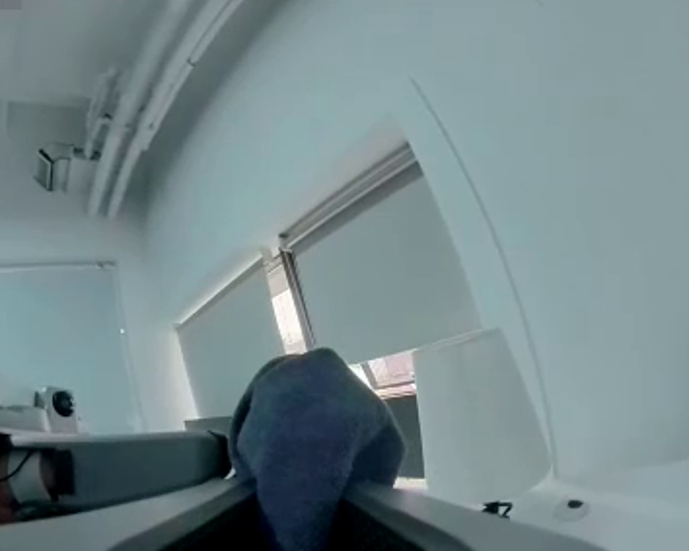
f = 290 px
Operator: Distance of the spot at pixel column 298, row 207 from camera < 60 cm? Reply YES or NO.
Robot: NO.
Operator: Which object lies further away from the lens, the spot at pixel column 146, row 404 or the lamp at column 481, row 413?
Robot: The spot at pixel column 146, row 404 is deeper.
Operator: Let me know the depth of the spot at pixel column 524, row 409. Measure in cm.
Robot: The depth is 28.1 cm.
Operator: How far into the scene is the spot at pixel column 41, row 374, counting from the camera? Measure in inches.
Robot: Depth: 53.1 in.
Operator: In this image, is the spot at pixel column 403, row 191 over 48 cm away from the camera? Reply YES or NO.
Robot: YES.
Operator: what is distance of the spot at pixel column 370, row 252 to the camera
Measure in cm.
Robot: 110.7 cm.
